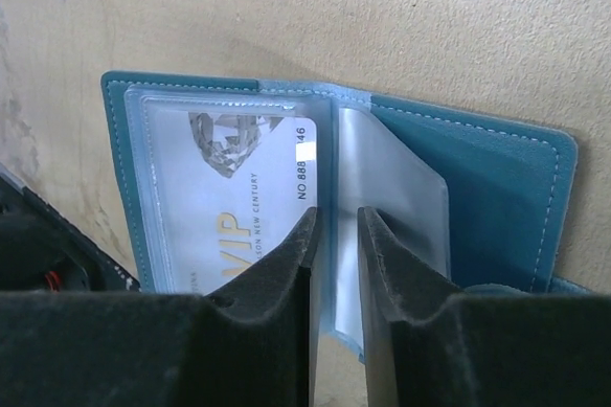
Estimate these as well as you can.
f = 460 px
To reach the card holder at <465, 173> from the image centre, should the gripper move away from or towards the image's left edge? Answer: away from
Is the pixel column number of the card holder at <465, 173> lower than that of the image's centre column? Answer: no
